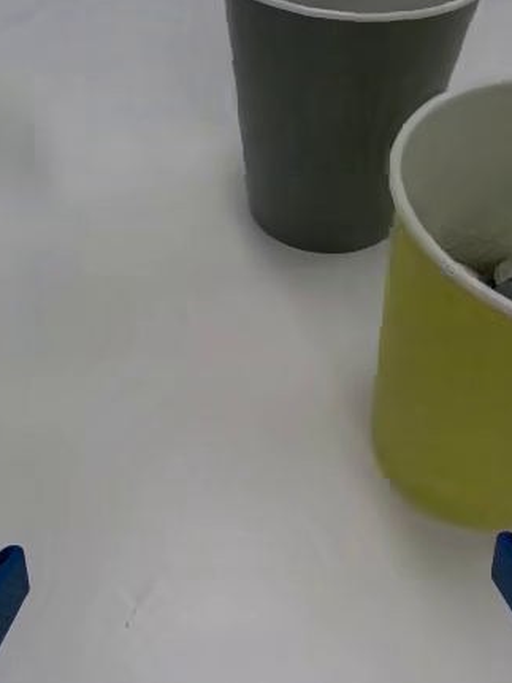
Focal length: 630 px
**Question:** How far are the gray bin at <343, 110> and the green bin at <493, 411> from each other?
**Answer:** My estimate is 271 mm.

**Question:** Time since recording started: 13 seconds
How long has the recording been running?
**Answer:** 13 seconds

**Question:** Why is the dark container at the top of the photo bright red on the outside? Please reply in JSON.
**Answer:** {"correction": "The container at the top is not bright red; its outside is dark gray."}

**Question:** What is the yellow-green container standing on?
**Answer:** It is standing on a white surface.

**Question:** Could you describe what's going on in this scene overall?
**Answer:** Two open, cup-shaped containers stand on a mostly bare white surface, one dark gray and one yellow-green with something inside it. Blue tips, likely parts of the gripper, poke in at the lower left and right edges.

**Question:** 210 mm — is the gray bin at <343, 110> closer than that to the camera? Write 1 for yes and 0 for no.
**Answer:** 0

